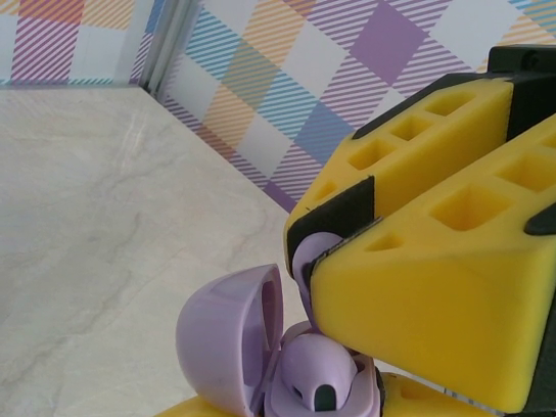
If the seated earbud at pixel column 319, row 368 is dragged toward the lid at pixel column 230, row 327, which side of the seated earbud at pixel column 319, row 368 leads, left or right?
A: left
B: right
A: left

If the lid should be pushed toward the seated earbud at pixel column 319, row 368, do the fingers go on its left or right side in the camera image?
A: left
B: right
A: left

